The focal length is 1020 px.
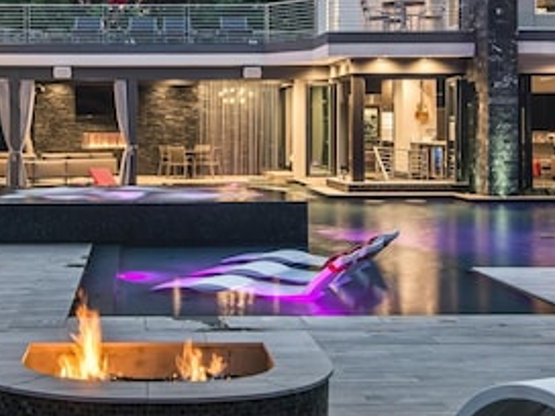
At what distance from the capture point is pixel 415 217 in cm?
1656

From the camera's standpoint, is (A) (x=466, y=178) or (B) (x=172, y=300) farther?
(A) (x=466, y=178)

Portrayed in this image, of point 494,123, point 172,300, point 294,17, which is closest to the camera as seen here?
point 172,300

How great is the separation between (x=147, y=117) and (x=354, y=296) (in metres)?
19.3

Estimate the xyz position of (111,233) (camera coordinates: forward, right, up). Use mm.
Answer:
(12227, -2010, -309)

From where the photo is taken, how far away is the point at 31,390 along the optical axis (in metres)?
3.72

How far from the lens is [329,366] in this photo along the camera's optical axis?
4218mm

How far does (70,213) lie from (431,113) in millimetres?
11960

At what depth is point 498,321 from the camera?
25.1 feet

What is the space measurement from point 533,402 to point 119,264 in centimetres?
706

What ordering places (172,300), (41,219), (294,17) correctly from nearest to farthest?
(172,300), (41,219), (294,17)

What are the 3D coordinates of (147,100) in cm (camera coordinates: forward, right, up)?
(2747, -354, 292)

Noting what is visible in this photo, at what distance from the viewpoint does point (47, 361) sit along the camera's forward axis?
4.30 metres

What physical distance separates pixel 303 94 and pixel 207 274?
1525 centimetres

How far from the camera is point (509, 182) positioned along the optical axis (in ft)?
65.4

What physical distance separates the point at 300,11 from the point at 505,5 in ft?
20.4

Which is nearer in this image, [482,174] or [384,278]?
[384,278]

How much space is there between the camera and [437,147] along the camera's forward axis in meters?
21.6

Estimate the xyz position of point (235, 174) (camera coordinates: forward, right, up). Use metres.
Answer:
(26.35, -1.09, 0.88)

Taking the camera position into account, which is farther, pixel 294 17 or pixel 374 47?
pixel 294 17

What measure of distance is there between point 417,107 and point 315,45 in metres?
2.71

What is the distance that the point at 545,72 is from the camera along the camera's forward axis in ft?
69.0

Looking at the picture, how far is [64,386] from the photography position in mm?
3772
